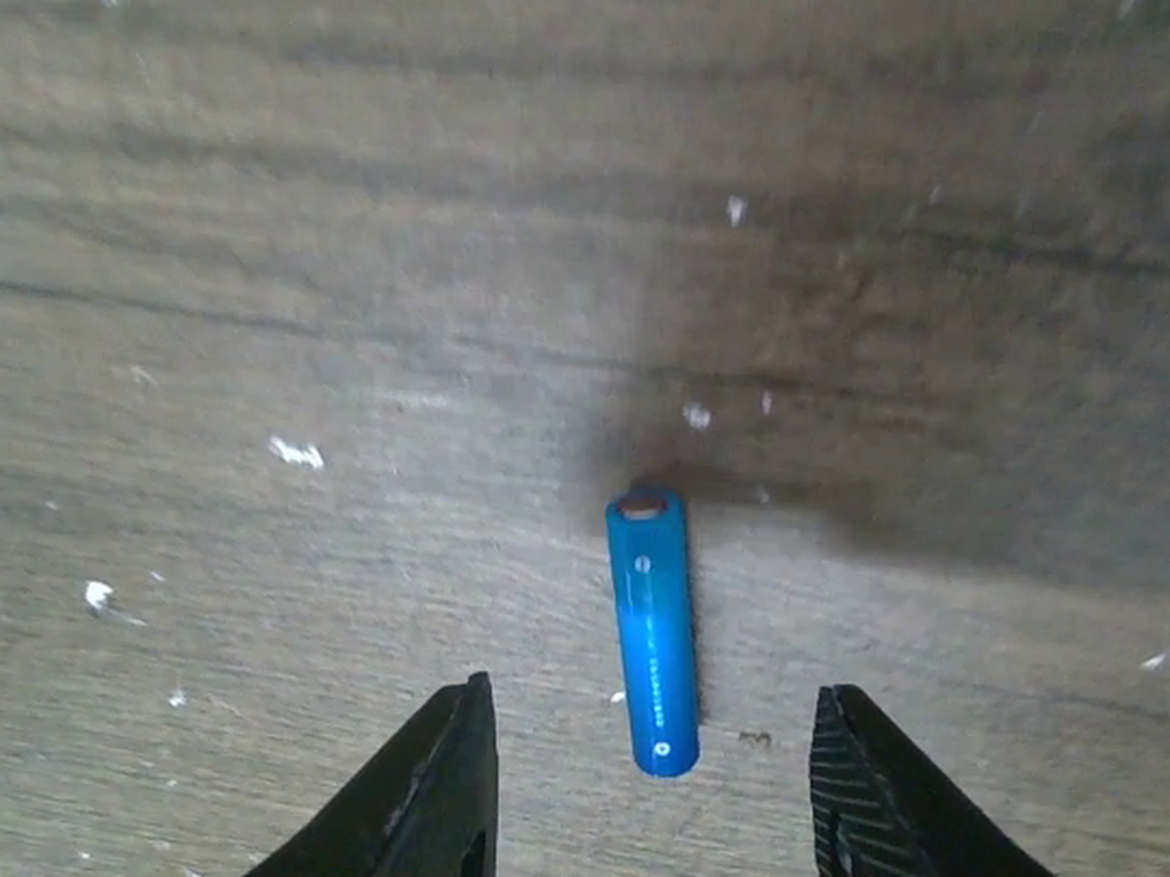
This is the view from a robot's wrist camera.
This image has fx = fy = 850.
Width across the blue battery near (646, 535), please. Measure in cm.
Approximately 1.1 centimetres.

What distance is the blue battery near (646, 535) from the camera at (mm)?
It's about 109 millimetres away.

